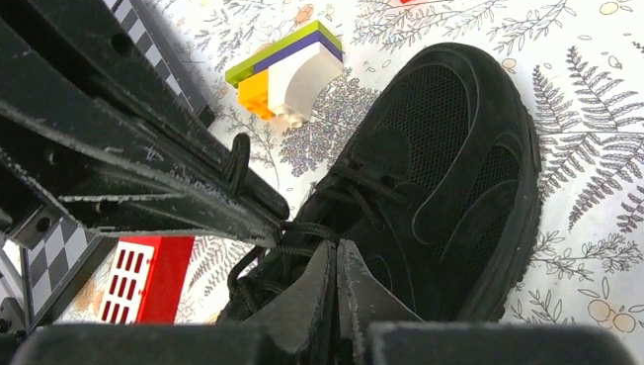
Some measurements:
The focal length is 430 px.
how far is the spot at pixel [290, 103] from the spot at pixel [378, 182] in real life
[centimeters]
Straight line: 14.8 cm.
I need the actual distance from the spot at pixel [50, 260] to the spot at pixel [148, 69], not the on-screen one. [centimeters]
Somewhere around 42.4 cm.
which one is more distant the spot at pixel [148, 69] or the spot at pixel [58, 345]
Probably the spot at pixel [148, 69].
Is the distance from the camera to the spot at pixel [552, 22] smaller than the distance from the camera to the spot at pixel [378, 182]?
Nope
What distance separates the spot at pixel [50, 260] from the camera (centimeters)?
47.4 cm, roughly.
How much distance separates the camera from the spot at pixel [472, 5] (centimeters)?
Depth: 27.9 cm.
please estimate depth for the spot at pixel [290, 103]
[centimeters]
It's 31.5 cm away.
